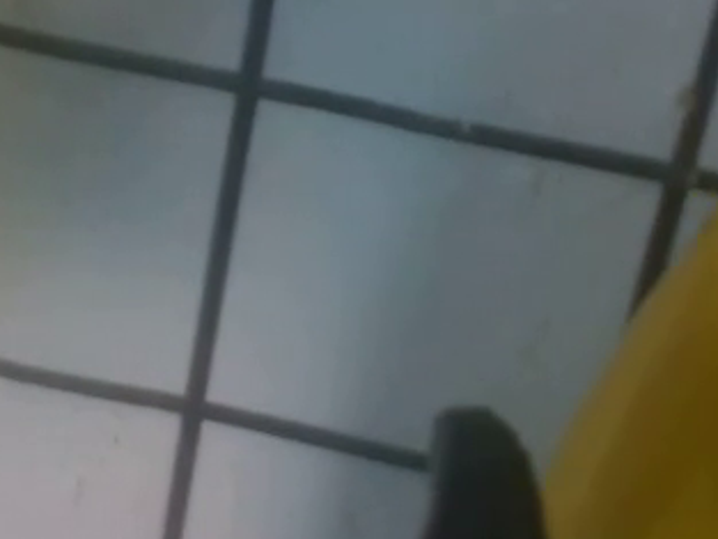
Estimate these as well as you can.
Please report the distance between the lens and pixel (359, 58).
163 mm
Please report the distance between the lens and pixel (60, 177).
171 mm
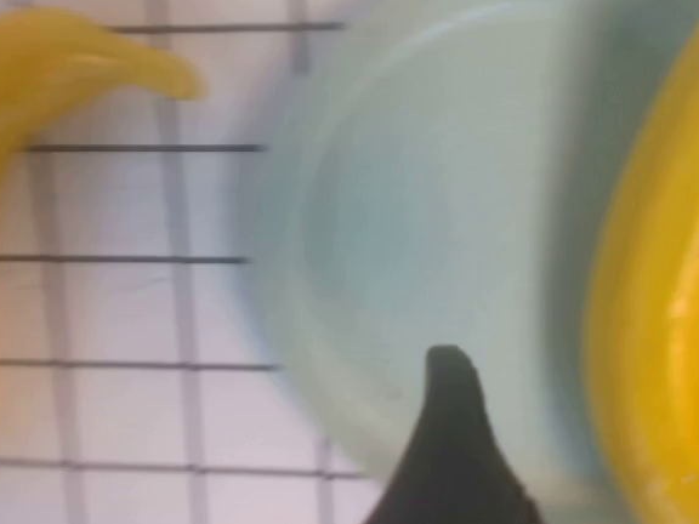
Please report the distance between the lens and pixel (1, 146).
259 mm
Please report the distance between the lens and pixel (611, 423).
228 mm
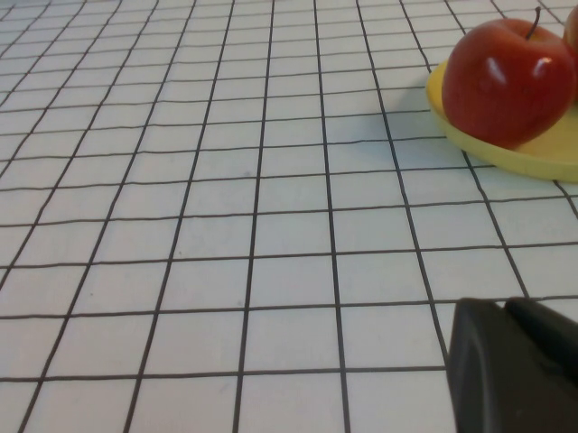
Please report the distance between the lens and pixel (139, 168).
394 mm
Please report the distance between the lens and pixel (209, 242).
330 mm
